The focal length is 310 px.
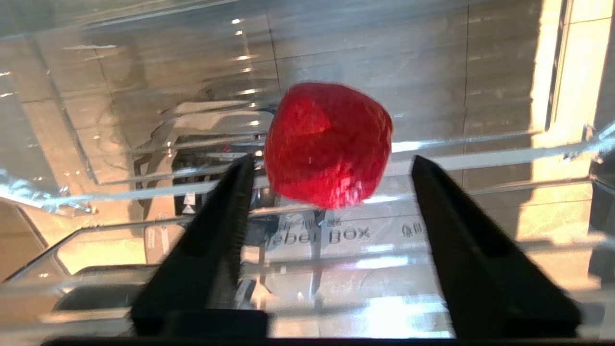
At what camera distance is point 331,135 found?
0.514 feet

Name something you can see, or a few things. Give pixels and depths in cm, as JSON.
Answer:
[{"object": "fruit", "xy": [328, 144], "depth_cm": 15.6}]

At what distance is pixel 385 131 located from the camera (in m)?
0.170

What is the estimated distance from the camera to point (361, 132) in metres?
0.161

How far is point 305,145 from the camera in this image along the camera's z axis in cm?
15.7

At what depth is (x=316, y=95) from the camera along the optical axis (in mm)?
167

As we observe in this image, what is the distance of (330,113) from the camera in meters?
0.160

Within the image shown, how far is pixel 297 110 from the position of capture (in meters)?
0.163

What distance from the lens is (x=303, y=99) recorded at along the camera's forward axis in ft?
0.543
